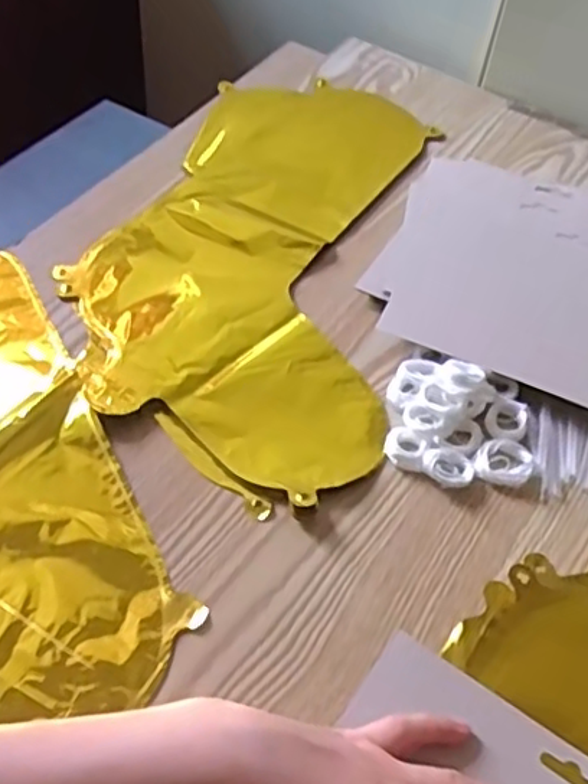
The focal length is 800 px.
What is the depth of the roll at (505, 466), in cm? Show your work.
Edge pixels: (473, 464), (536, 464)
Actual span ≈ 3.7 cm
Span in the image = 536 − 473 = 63 px
Depth = focal length × actual span / span in the image = 800 × 3.7 / 63 = 47.0 cm
